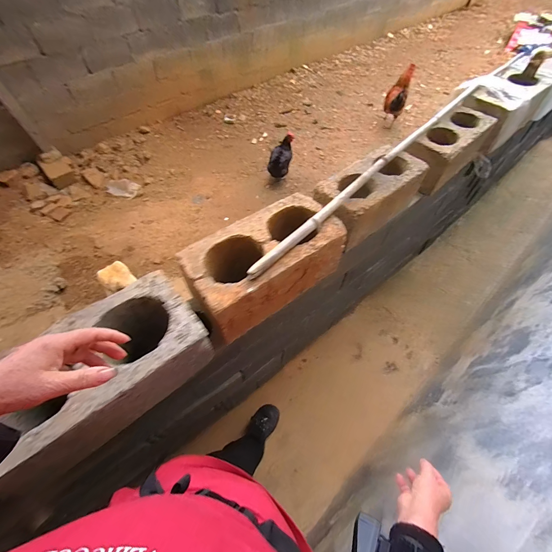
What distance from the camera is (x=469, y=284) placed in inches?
67.71

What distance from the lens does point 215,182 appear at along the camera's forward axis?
8.372 feet

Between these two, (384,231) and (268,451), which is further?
(268,451)

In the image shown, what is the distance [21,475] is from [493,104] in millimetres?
1613

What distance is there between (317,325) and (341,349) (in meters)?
0.306

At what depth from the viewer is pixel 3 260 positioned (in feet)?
6.772

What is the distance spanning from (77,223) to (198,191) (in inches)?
41.84

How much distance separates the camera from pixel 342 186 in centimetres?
76.2

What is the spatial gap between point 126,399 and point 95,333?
216 mm

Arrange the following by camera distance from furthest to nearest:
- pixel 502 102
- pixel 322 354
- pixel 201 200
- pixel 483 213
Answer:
1. pixel 201 200
2. pixel 483 213
3. pixel 322 354
4. pixel 502 102

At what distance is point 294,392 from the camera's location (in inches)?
53.57

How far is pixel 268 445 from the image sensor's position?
1.221 meters

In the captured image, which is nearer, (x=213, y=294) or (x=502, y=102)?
(x=213, y=294)

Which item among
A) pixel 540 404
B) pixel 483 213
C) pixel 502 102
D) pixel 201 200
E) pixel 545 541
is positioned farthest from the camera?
pixel 201 200

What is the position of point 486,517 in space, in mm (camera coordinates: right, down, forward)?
(383, 438, 493)

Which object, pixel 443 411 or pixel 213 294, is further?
pixel 443 411

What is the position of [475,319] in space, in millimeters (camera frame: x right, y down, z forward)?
(1148, 249, 1560)

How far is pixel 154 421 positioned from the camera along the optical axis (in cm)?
72.9

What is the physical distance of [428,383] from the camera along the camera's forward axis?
4.483 ft

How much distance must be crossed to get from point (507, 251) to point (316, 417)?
1730 mm

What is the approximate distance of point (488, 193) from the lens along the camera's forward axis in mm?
2079

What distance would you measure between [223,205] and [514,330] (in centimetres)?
210.2

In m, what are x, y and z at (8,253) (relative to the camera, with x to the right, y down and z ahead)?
(-2.064, -0.175, 2.093)
